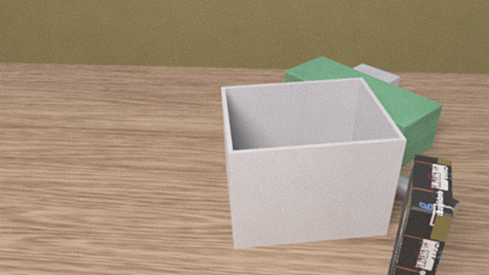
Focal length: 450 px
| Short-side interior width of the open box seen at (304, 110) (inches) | 2.6 |
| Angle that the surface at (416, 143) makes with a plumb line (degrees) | 0 |
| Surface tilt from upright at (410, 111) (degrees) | 90 |
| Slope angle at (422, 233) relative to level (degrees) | 90 |
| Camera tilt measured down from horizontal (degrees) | 34 |
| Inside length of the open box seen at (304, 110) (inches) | 3.3 |
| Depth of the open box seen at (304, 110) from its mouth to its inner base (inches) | 2.5 |
